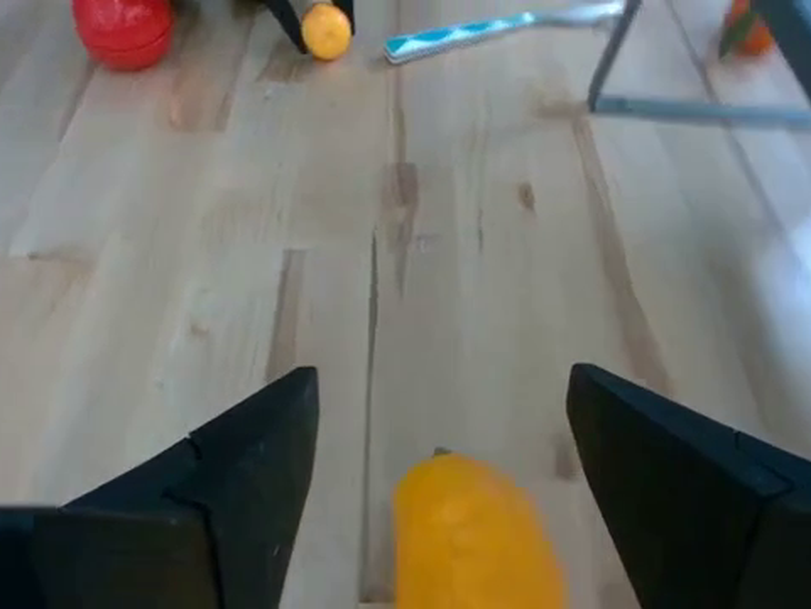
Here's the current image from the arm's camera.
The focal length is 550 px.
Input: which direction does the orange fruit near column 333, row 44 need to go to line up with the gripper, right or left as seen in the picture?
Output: Right
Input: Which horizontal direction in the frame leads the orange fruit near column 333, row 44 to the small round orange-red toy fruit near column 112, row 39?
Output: Left
